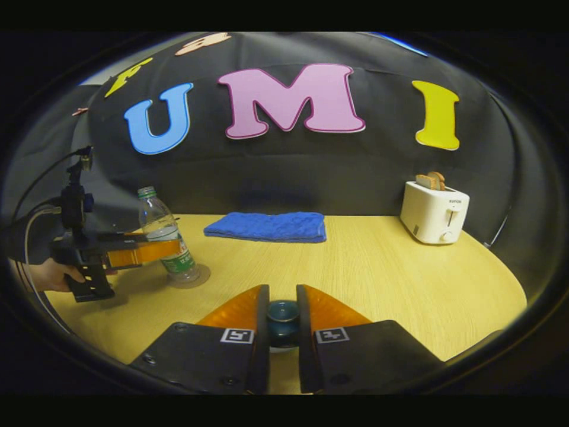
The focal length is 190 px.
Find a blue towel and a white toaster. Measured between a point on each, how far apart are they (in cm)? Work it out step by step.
Blue towel: at (300, 226), depth ≈ 49.9 cm
White toaster: at (434, 208), depth ≈ 33.9 cm
Gap across the image ≈ 31.6 cm
Depth gap = 49.9 − 33.9 = 16.0 cm
Straight-line distance = √(gap across the image² + depth gap²) = √(31.6² + 16.0²) = 35.4 cm
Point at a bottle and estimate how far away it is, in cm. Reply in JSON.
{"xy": [157, 221], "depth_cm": 25.3}
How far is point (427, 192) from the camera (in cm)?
35.7
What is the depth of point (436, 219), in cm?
34.2
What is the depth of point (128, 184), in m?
0.54
